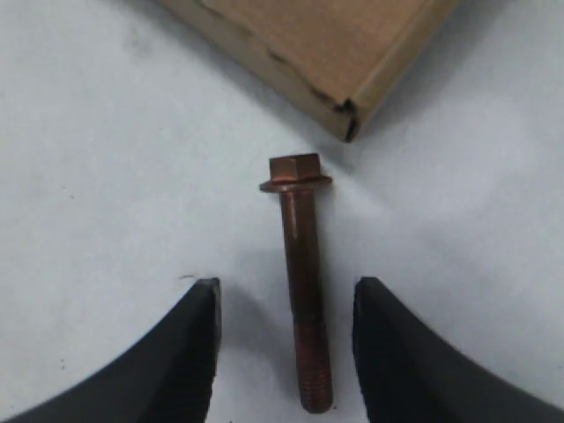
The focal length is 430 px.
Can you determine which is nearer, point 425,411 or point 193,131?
point 425,411

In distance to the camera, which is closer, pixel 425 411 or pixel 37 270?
pixel 425 411

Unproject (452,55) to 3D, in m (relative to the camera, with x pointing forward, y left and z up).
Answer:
(0.124, -0.048, 0.039)

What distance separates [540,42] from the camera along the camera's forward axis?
0.399 ft

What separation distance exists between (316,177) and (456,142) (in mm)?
41

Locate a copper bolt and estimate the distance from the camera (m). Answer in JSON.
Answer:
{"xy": [301, 291], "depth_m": 0.121}

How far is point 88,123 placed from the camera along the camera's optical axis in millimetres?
134

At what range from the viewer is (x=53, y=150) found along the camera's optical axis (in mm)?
135

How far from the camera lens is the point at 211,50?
129 mm

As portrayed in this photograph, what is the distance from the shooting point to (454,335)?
126mm

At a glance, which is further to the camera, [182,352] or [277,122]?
[277,122]

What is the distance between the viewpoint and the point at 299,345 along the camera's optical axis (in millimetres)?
123

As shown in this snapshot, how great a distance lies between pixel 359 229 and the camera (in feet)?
0.418

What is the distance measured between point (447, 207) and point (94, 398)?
100 millimetres

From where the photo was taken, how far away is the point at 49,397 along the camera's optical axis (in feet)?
0.453

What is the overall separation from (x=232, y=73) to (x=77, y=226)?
0.067m

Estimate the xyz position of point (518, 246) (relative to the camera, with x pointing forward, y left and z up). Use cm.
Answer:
(12.3, -6.6, -1.5)
